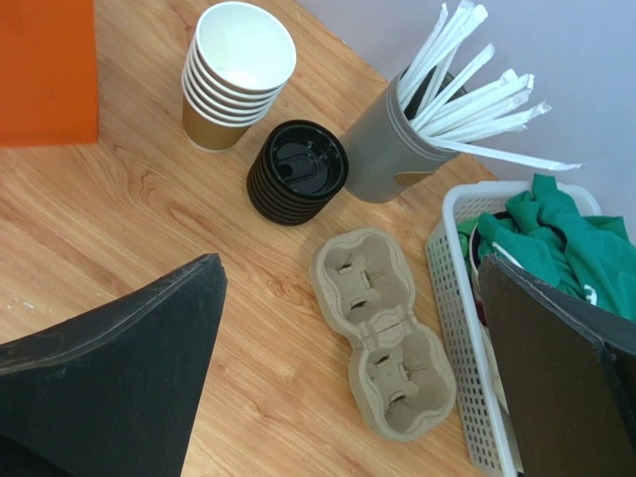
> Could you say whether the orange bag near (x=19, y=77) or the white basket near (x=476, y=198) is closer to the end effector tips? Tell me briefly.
closer: the orange bag
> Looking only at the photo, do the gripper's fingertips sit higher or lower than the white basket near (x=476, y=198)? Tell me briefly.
In the photo, the gripper's fingertips appear lower than the white basket near (x=476, y=198).
